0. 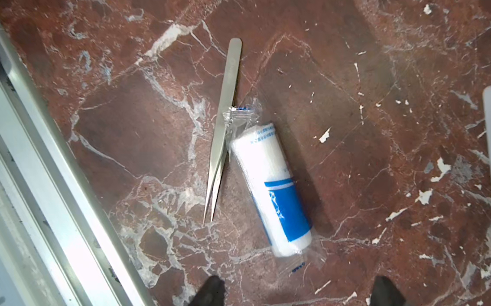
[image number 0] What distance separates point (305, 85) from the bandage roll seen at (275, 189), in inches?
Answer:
3 inches
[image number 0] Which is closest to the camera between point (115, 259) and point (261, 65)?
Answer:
point (261, 65)
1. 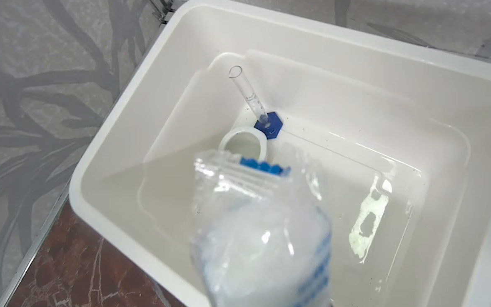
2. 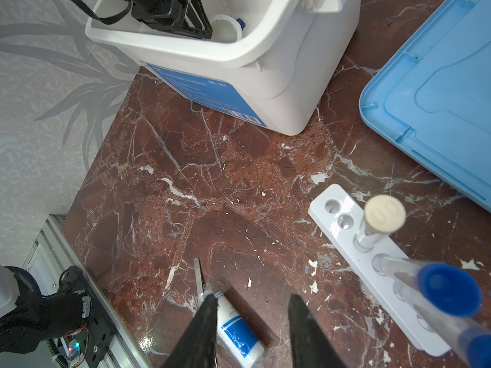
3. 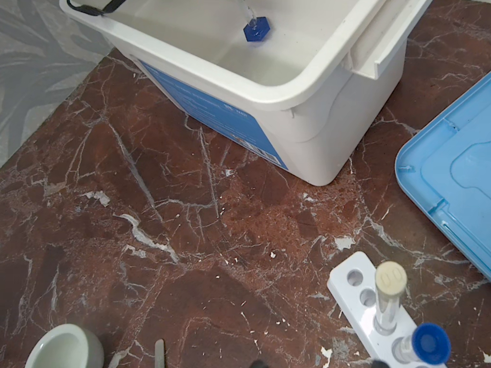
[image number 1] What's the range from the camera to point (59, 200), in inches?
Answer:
23 inches
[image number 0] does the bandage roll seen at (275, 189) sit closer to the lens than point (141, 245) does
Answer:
yes
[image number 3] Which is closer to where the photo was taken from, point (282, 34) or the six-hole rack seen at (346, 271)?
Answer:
the six-hole rack seen at (346, 271)
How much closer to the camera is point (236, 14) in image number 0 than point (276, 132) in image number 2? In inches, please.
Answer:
4 inches
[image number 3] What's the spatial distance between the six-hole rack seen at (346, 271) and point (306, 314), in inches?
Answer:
3 inches
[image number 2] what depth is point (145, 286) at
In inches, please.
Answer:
14 inches
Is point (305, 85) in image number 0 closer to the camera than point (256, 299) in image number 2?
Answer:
yes
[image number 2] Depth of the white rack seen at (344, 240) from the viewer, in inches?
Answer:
8 inches
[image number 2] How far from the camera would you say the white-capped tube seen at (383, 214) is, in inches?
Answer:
3 inches
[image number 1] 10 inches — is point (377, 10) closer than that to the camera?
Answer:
no
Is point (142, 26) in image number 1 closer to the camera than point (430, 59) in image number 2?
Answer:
no
